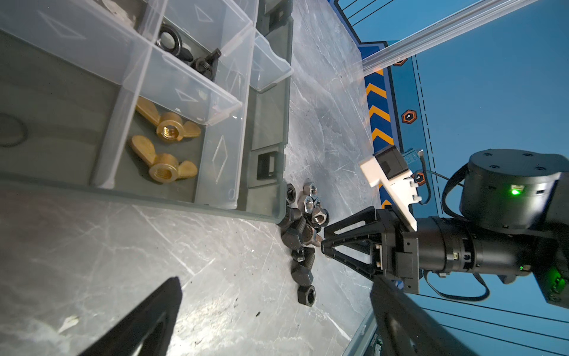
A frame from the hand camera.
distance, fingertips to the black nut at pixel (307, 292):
19 centimetres
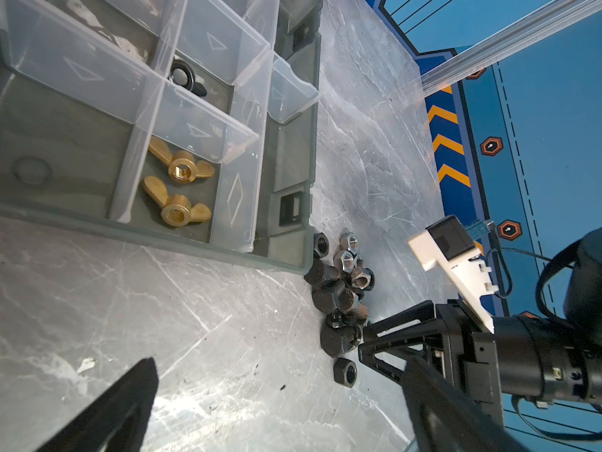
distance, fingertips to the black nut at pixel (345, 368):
20 centimetres
